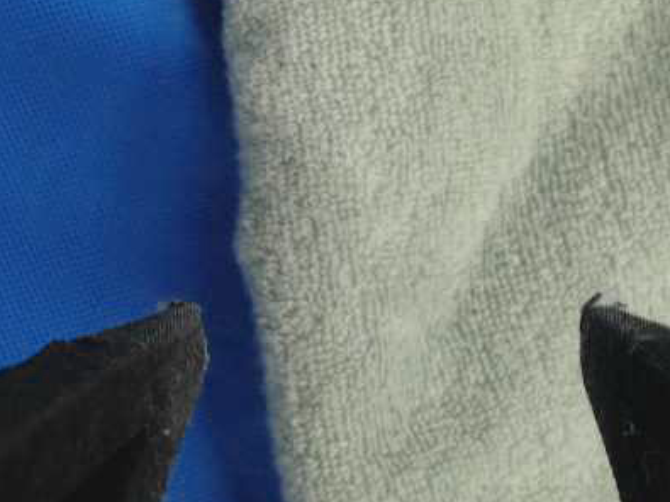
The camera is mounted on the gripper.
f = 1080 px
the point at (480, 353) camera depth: 7.7 in
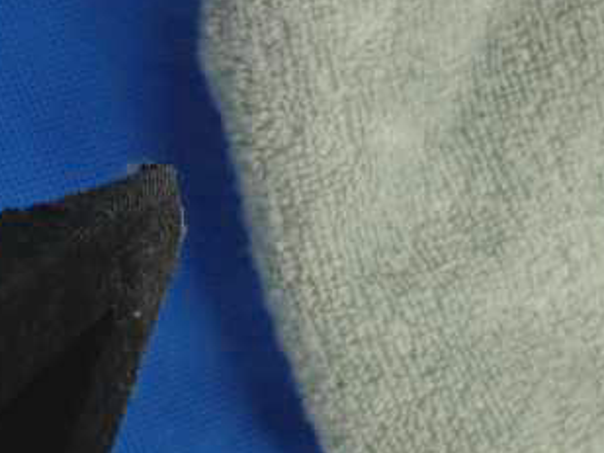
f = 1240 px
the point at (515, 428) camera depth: 7.9 in
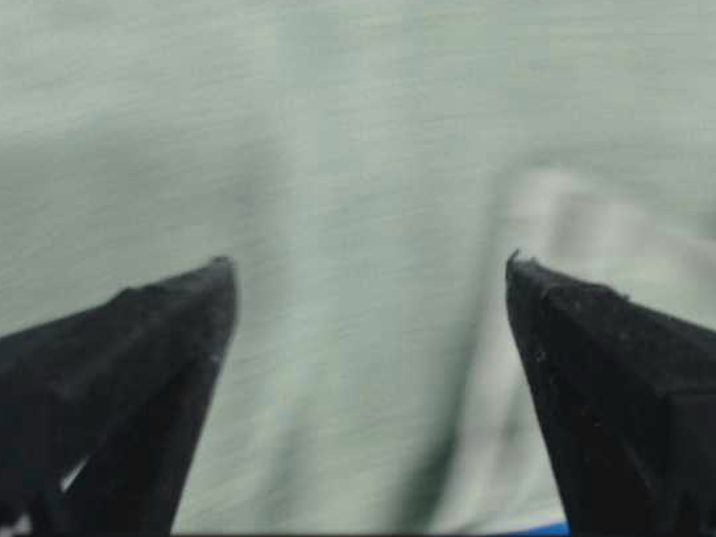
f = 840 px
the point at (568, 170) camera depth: 10.0 in
